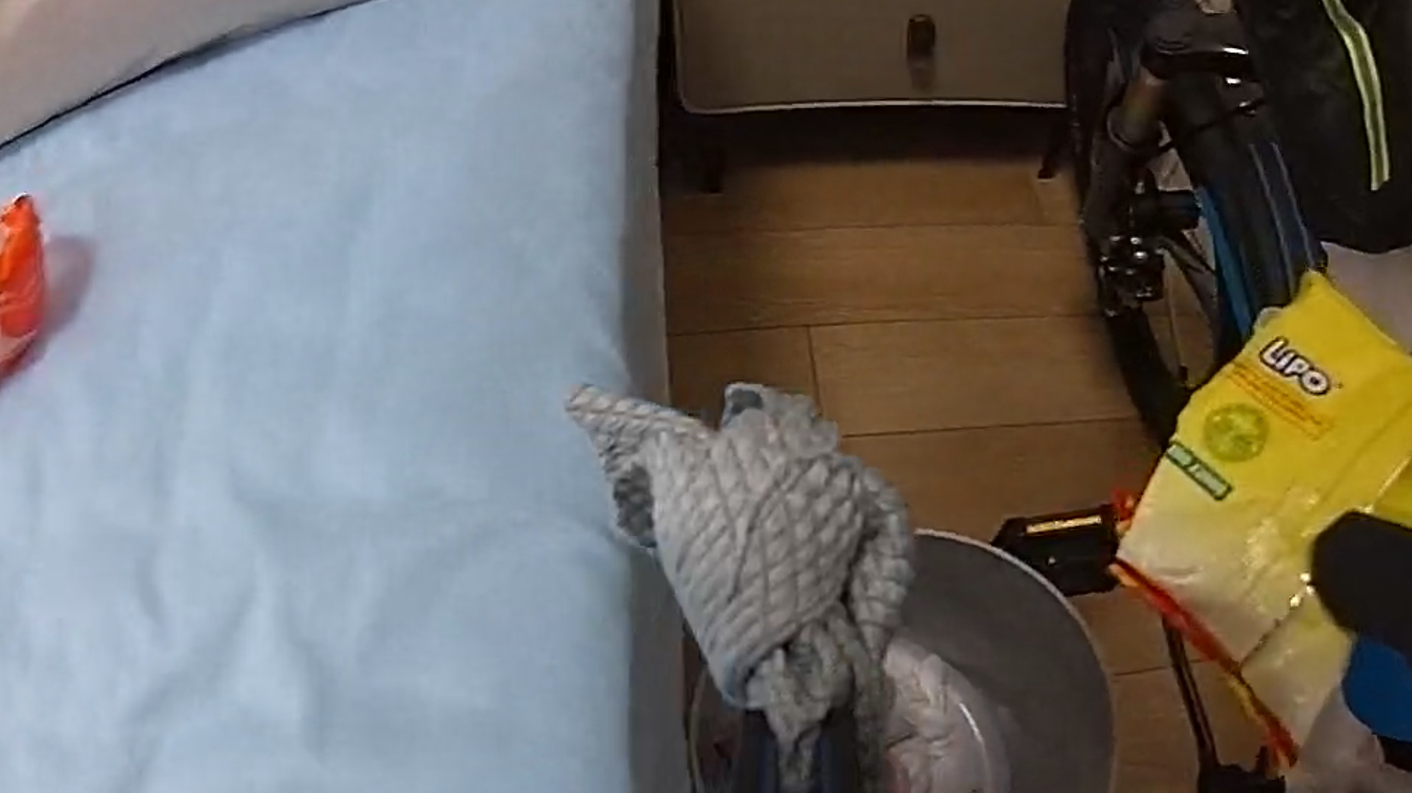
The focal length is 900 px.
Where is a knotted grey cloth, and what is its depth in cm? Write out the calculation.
Location: (779, 545)
Edges: (681, 606), (887, 485)
Size in pixels = √((887 - 681)² + (606 - 485)²) = 239 px
Actual size ≈ 3.4 cm
Distance = focal length · actual size / size in pixels = 900 · 3.4 / 239 = 12.8 cm
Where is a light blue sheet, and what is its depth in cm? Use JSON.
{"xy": [284, 657], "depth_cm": 23.0}
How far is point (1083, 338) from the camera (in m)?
0.893
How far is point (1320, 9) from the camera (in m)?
0.256
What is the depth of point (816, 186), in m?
0.940
